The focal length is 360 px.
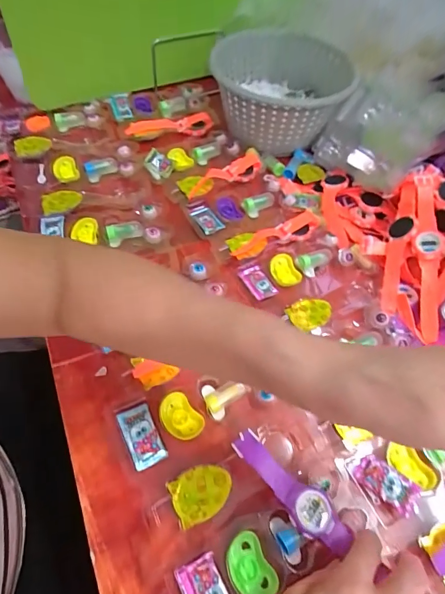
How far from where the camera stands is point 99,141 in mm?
583

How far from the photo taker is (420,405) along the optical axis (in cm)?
16.2

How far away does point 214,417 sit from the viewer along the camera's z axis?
36.2cm

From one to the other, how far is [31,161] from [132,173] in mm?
155

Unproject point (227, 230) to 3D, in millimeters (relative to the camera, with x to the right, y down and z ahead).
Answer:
(7, -91, 502)

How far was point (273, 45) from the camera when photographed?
65.6cm

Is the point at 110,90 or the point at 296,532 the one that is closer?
the point at 296,532

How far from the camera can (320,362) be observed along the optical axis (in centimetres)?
18.7

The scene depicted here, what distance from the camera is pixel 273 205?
55.0 centimetres

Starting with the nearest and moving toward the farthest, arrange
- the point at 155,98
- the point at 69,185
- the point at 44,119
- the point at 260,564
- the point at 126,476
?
the point at 260,564 < the point at 126,476 < the point at 69,185 < the point at 44,119 < the point at 155,98

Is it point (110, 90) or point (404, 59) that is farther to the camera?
point (110, 90)

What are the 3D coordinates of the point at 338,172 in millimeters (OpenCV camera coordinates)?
(178, -191, 560)

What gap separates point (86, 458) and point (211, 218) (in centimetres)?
32.8

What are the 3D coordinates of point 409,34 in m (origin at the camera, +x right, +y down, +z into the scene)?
(0.292, -0.408, 0.567)

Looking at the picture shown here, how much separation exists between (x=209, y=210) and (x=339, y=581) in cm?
42.9

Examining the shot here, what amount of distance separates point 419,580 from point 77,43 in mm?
646

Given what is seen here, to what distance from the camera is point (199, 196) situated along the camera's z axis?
1.731 ft

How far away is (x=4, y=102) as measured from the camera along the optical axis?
66.0cm

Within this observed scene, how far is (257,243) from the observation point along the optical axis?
1.567 feet

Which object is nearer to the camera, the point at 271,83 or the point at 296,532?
the point at 296,532

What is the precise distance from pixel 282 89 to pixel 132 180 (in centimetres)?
37.2

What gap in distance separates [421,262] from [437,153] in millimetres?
183

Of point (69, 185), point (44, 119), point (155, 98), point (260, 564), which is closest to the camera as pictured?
point (260, 564)
